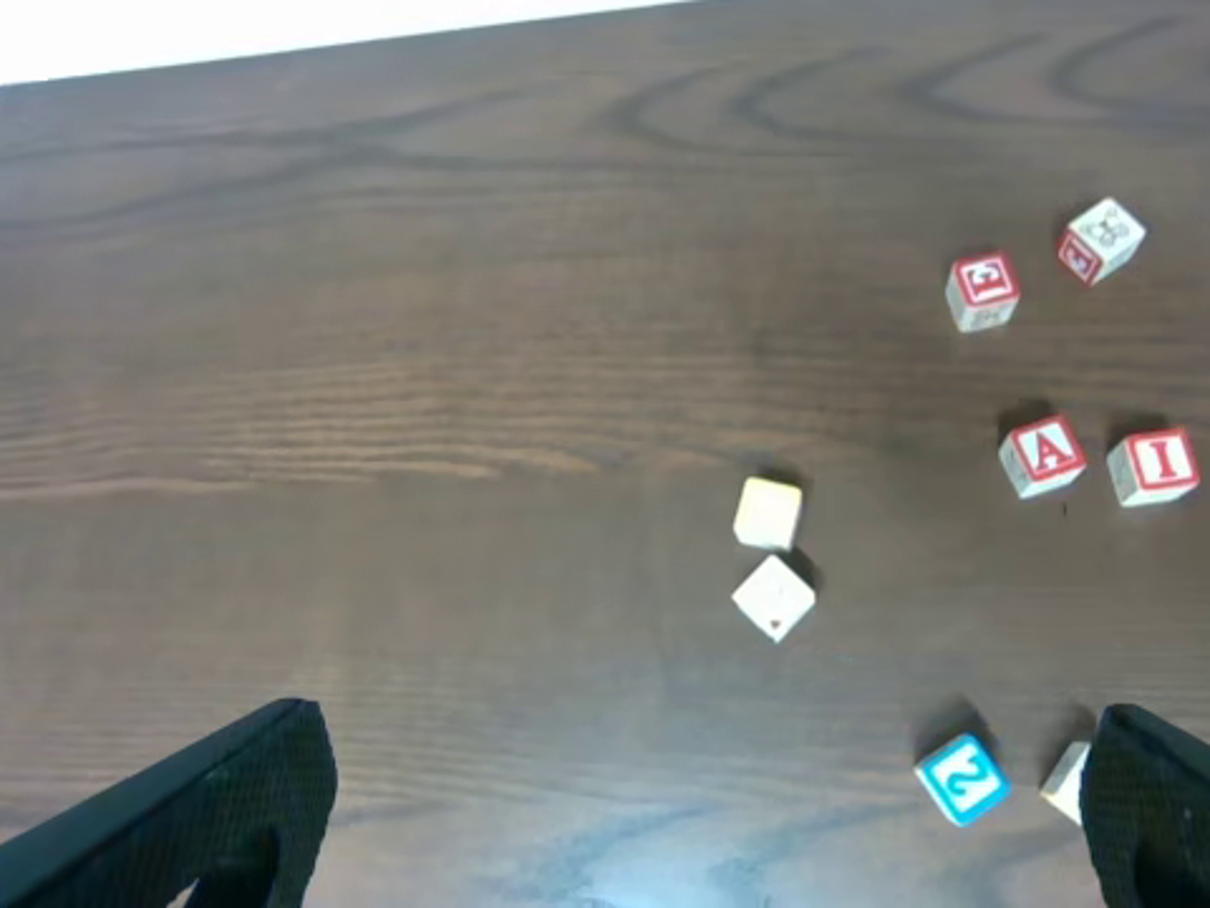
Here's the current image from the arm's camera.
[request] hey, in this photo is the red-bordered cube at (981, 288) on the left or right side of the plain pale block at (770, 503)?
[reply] right
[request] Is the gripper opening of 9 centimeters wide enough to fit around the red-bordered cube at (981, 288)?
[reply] Yep.
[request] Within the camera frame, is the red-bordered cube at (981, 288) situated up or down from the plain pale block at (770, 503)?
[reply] up
